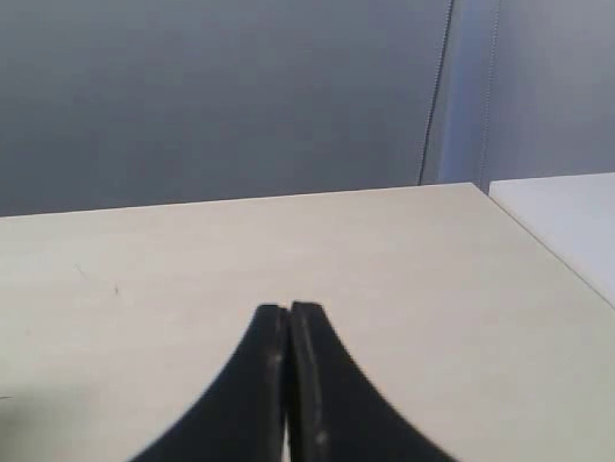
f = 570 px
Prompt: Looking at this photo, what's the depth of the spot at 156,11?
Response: Close to 83.2 centimetres.

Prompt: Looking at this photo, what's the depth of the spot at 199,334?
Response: Close to 49.4 centimetres.

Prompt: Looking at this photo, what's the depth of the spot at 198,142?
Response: Close to 95.7 centimetres.

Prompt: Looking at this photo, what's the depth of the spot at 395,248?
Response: Close to 62.2 centimetres.

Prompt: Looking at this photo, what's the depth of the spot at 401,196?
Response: Close to 74.1 centimetres.

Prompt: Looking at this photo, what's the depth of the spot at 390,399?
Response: Close to 43.0 centimetres.

